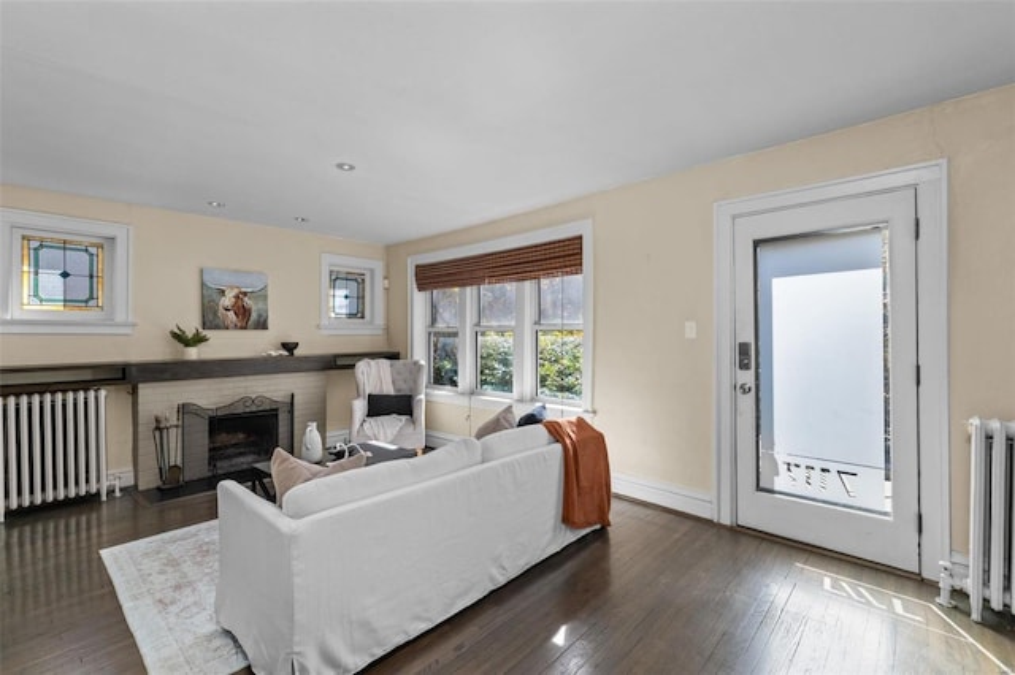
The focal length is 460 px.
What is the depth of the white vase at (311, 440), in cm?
331.7
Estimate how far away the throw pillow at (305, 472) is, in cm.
192.9
